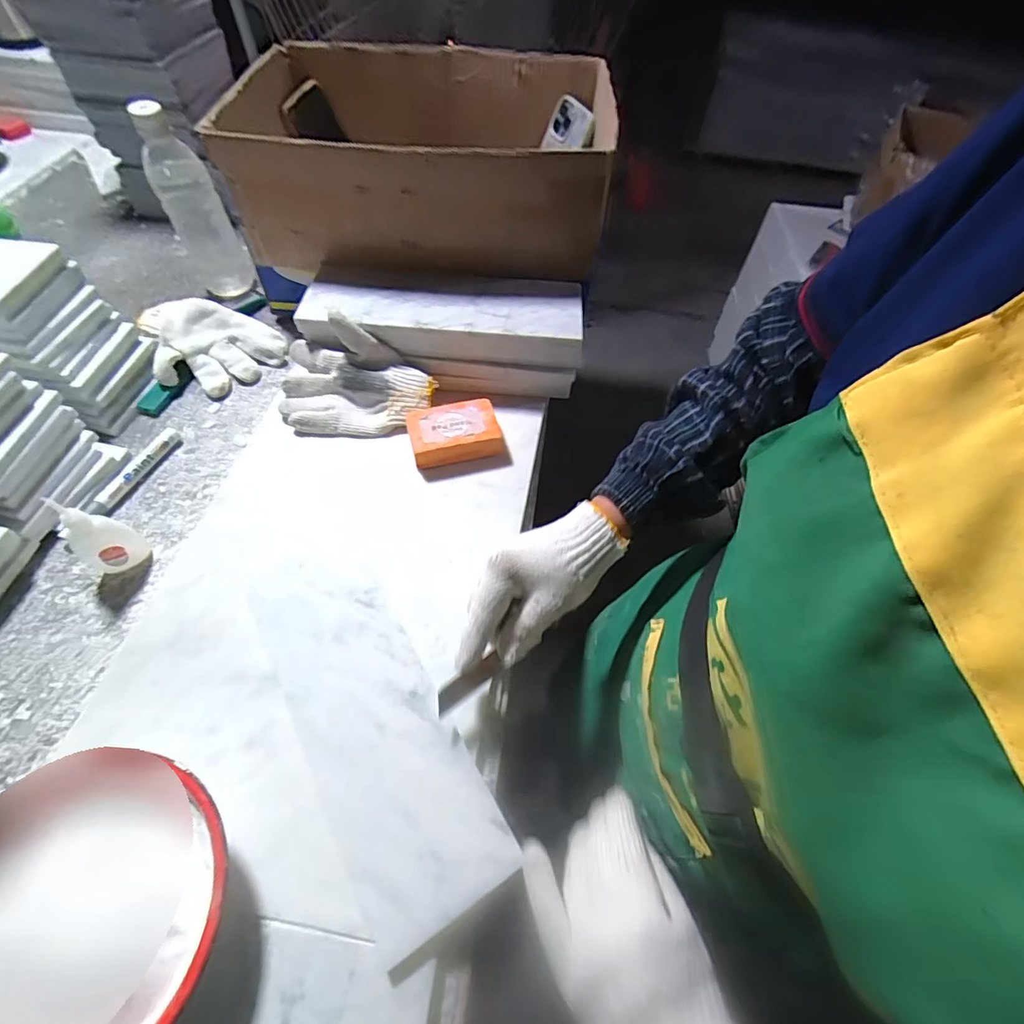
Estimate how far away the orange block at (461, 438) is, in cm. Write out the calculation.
Opposite edges: (410, 443), (500, 426)
Actual size ≈ 9.7 cm
Size in the image = sqrt((500 - 410)^2 + (443 - 426)^2) = 92 px
Focal length ≈ 490 px
Distance = focal length * actual size / size in the image = 490 * 9.7 / 92 = 51.7 cm
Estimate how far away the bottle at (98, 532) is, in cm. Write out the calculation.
Opposite edges: (45, 505), (146, 539)
Actual size ≈ 9.0 cm
Size in the image = sqrt((146 - 45)^2 + (539 - 505)^2) = 107 px
Distance = focal length * actual size / size in the image = 490 * 9.0 / 107 = 41.2 cm
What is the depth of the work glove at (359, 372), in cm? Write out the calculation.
Opposite edges: (281, 384), (435, 384)
Actual size ≈ 16.4 cm
Size in the image = 435 - 281 = 154 px
Distance = focal length * actual size / size in the image = 490 * 16.4 / 154 = 52.2 cm
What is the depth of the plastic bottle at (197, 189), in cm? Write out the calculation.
Opposite edges: (137, 100), (240, 296)
Actual size ≈ 26.6 cm
Size in the image = sqrt((240 - 137)^2 + (296 - 100)^2) = 221 px
Distance = focal length * actual size / size in the image = 490 * 26.6 / 221 = 59.0 cm
